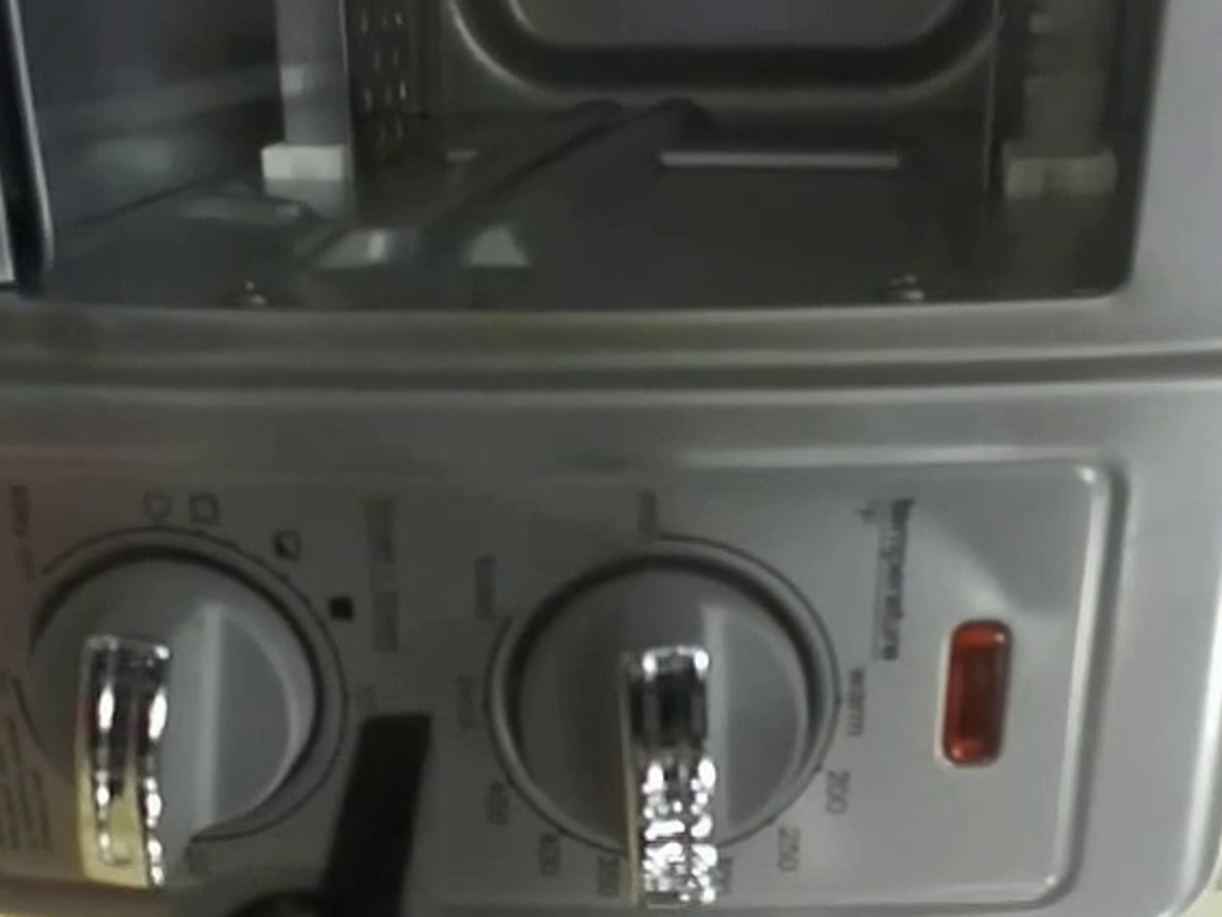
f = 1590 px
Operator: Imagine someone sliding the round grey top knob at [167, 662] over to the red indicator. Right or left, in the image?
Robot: Right
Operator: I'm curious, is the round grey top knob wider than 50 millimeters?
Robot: No
